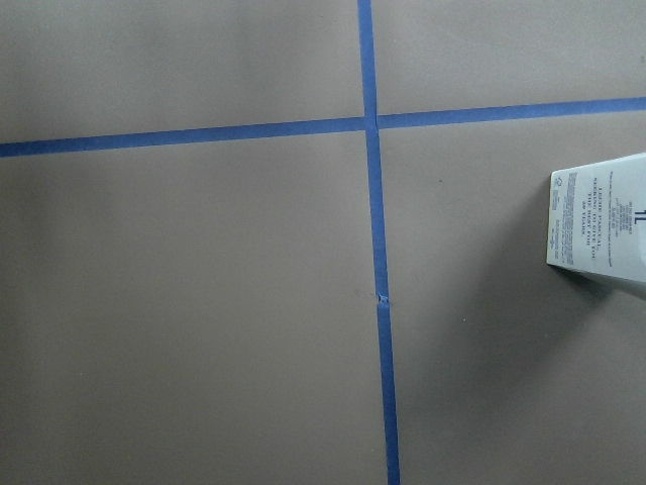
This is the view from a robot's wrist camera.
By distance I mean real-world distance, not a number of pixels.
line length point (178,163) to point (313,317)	15.5 cm.
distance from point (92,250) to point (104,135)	8.6 cm.
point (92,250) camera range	35.5 cm.
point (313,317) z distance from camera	36.1 cm.
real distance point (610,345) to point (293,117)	30.0 cm.
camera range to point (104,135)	34.8 cm.
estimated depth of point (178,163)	35.0 cm.
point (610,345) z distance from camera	36.4 cm.
